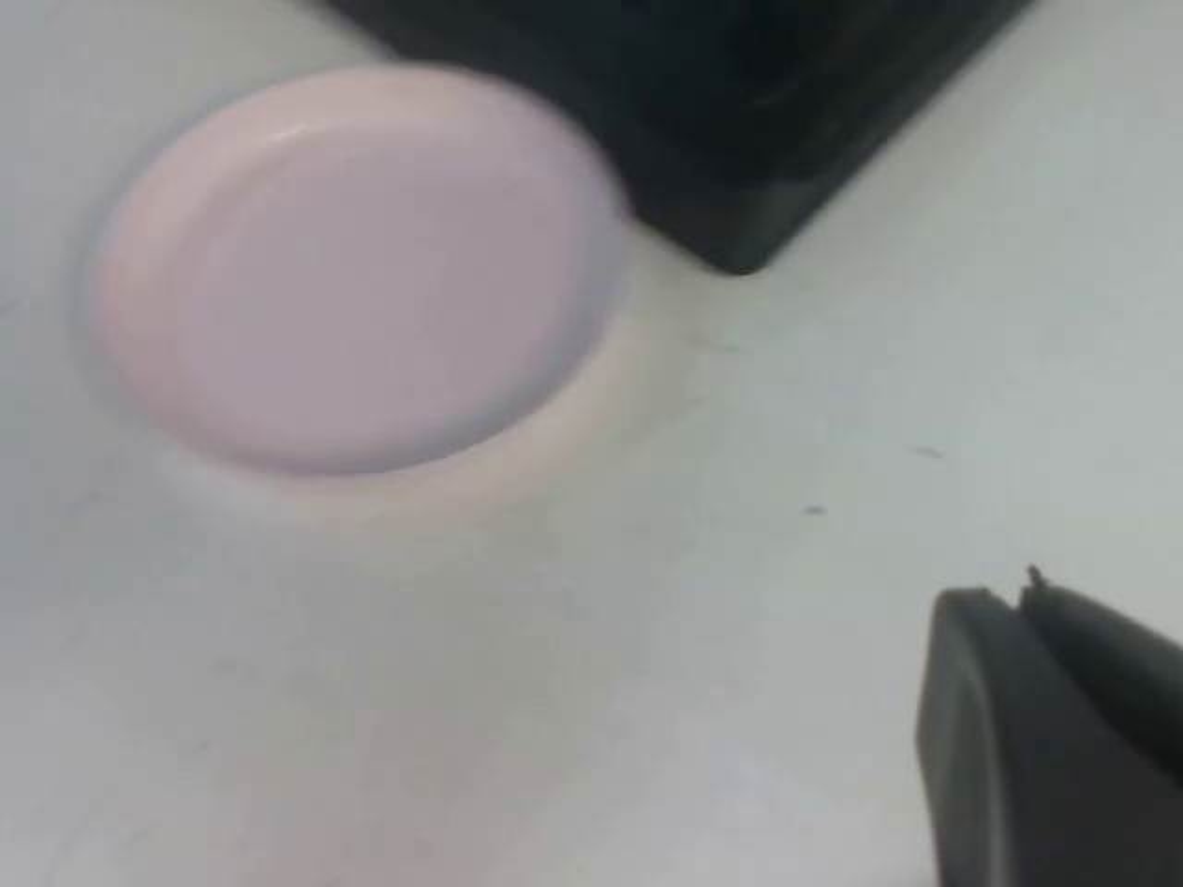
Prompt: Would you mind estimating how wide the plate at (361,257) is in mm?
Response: ~195 millimeters

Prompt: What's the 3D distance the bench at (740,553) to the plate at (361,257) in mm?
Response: ~184 millimeters

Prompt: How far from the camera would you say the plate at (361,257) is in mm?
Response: ~427 millimeters

